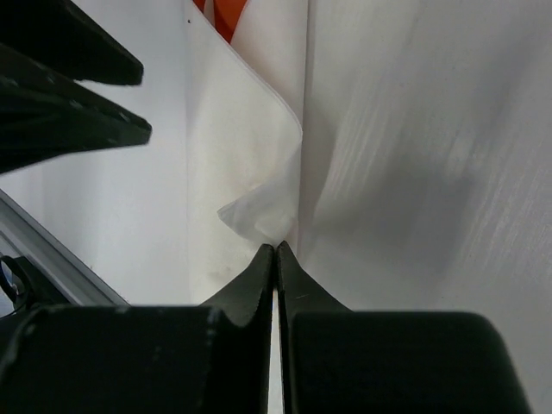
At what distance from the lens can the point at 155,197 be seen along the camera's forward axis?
21.6 cm

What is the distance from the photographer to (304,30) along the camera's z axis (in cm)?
14.1

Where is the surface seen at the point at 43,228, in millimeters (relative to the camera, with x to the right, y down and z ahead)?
(-226, 24, 324)

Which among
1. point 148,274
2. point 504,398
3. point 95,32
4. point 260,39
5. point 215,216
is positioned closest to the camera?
point 504,398

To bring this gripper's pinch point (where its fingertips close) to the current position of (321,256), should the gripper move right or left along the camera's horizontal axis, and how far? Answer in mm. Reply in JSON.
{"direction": "right", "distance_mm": 23}

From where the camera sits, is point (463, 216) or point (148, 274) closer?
point (463, 216)

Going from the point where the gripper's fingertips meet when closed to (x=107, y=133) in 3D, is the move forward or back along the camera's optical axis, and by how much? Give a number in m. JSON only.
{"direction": "back", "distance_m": 0.038}

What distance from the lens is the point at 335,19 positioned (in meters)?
0.136

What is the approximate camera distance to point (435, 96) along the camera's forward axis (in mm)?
120

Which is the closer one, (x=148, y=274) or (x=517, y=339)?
(x=517, y=339)

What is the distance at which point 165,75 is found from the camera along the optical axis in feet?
0.634

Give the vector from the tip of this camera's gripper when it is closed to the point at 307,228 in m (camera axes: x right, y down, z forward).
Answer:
(0.016, -0.006, 0.009)

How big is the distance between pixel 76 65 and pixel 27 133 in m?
0.037

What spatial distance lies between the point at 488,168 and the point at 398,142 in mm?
32

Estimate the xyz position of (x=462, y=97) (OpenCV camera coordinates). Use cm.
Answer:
(6.5, -3.7, 11.5)

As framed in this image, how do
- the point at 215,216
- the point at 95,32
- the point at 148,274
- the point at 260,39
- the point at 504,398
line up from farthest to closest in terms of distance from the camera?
1. the point at 148,274
2. the point at 215,216
3. the point at 260,39
4. the point at 95,32
5. the point at 504,398

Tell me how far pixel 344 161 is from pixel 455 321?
0.375 feet

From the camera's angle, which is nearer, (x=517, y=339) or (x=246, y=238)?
(x=517, y=339)

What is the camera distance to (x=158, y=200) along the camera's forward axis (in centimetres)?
21.5

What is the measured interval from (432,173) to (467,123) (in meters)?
0.021

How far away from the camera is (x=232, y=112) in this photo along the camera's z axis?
160 mm

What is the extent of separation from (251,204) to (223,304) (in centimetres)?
7.2

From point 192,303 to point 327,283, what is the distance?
92 mm

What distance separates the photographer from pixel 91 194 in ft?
0.854

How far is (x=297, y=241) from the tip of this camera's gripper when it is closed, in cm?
1.3

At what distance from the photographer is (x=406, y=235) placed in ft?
0.437

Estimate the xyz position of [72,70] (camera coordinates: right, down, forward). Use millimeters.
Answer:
(-74, -48, 121)
